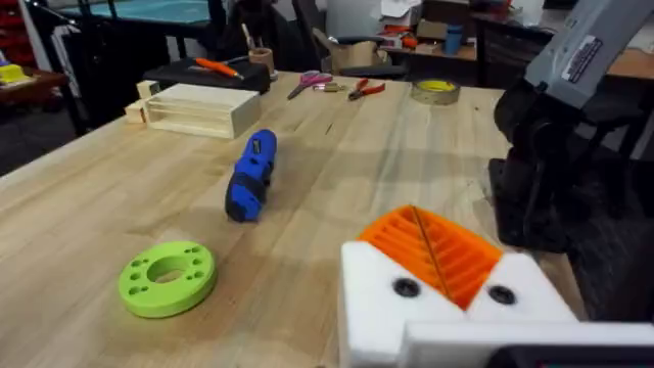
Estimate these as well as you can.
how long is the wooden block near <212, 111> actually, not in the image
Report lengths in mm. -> 210 mm
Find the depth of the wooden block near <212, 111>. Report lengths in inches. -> 25.7 in
